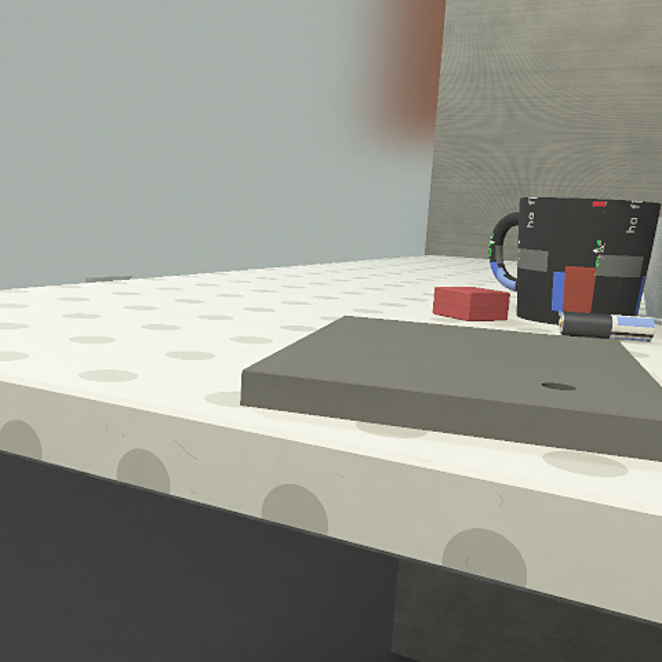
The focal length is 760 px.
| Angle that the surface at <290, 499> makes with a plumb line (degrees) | 0 degrees |
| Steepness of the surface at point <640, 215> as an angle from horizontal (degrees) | 87 degrees |
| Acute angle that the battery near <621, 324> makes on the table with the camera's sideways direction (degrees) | 8 degrees |
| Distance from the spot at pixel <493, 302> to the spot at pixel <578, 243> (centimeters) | 6 centimeters |
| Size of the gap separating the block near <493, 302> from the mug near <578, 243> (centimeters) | 2 centimeters |
